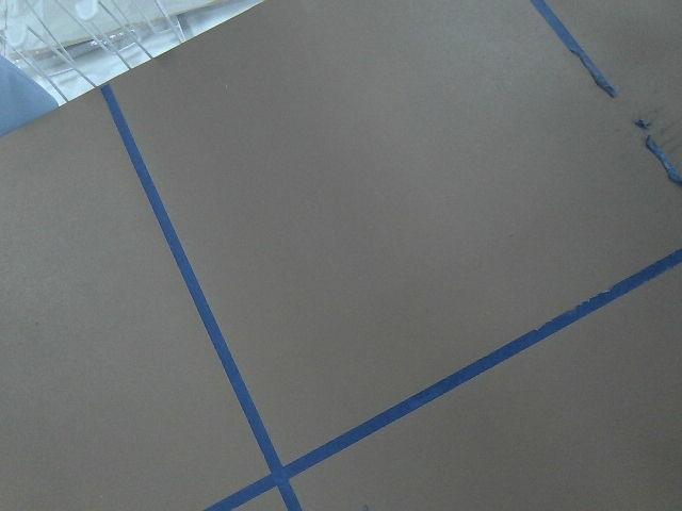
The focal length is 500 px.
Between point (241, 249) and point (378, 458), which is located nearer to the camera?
point (378, 458)

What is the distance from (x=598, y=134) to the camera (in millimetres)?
430

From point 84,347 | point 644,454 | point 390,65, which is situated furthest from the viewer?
point 390,65

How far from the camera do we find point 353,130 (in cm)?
45.1

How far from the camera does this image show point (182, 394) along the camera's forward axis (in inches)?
16.10

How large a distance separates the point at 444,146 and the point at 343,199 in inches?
4.00

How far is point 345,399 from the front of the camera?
0.397m

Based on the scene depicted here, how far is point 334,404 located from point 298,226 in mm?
153

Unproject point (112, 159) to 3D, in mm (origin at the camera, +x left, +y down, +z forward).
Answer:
(215, -93, 465)

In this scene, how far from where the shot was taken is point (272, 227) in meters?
0.436

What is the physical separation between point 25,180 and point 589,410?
0.533m

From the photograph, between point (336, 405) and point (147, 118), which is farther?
point (147, 118)

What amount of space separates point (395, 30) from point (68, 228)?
0.356 m

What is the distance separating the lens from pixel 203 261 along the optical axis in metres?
0.434

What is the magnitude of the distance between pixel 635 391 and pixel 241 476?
0.313 meters

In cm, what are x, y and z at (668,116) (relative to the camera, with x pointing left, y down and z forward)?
(-28.4, -12.3, 42.9)

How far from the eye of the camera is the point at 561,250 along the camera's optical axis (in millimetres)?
410

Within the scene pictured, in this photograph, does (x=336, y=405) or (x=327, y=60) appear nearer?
(x=336, y=405)

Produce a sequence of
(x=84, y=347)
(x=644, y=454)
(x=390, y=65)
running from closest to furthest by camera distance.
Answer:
(x=644, y=454) → (x=84, y=347) → (x=390, y=65)

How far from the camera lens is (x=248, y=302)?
0.422 metres

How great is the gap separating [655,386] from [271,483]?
1.007 ft

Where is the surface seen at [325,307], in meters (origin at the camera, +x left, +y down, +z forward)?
(0.013, 0.041, 0.416)

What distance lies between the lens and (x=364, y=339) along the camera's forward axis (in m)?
0.407
